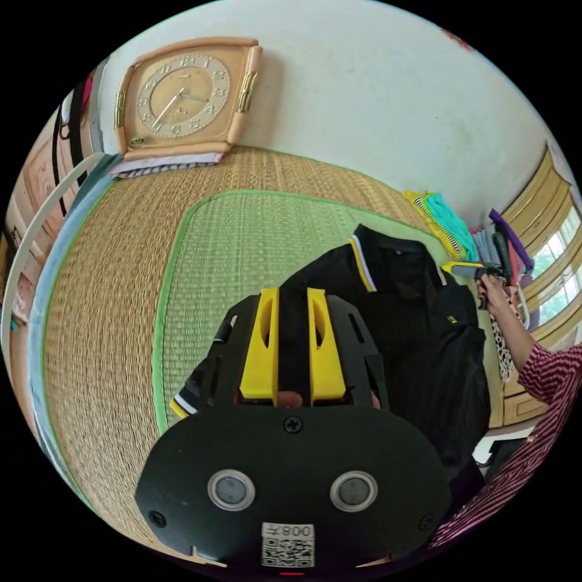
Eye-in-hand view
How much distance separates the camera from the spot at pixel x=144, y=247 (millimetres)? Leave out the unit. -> 232
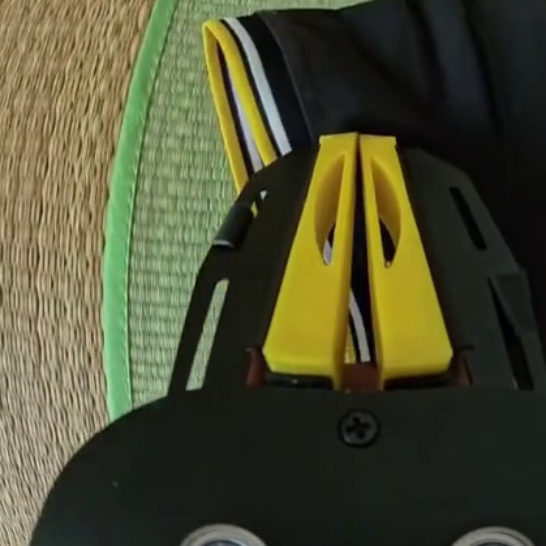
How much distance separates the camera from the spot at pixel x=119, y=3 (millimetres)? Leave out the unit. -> 207
